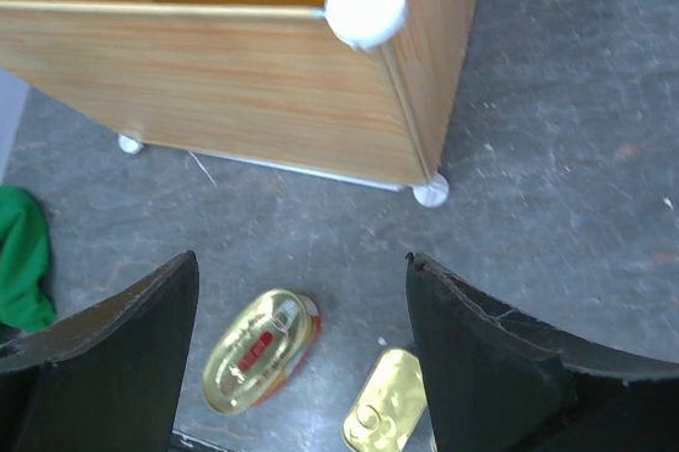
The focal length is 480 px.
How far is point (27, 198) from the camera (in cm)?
68.3
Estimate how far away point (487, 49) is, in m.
0.506
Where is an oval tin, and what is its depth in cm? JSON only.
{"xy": [270, 338], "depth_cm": 48.2}
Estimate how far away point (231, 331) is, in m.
0.501
